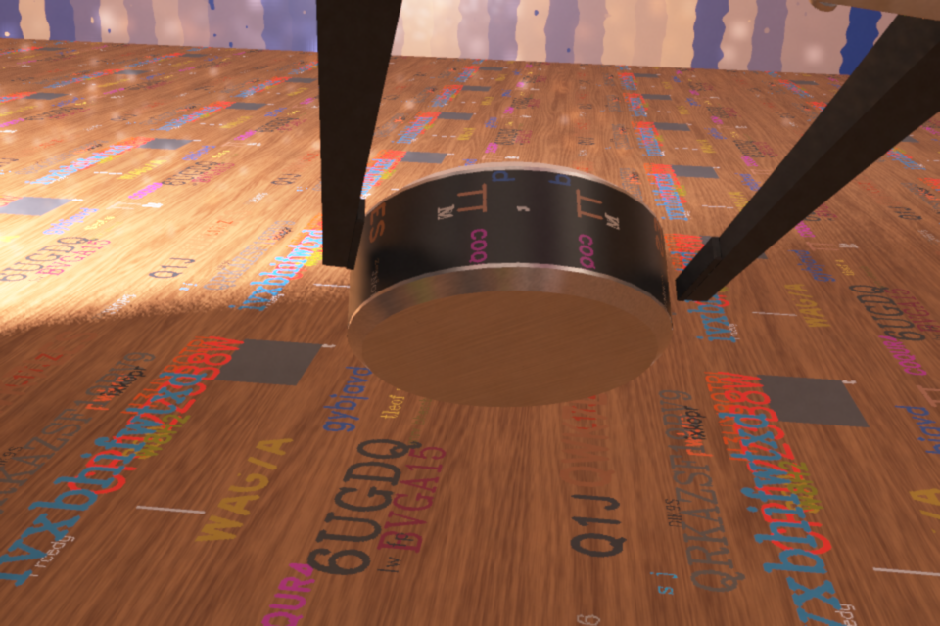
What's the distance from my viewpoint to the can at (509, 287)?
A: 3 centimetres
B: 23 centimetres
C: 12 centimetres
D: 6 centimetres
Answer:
B
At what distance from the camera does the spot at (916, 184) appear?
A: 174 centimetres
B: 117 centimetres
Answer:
B
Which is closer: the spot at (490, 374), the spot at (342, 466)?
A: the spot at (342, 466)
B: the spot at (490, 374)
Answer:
B
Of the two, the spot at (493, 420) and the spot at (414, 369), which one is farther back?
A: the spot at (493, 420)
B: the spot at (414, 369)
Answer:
A
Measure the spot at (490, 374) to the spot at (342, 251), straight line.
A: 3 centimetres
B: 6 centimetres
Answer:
B
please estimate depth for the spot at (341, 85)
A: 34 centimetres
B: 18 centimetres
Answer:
B
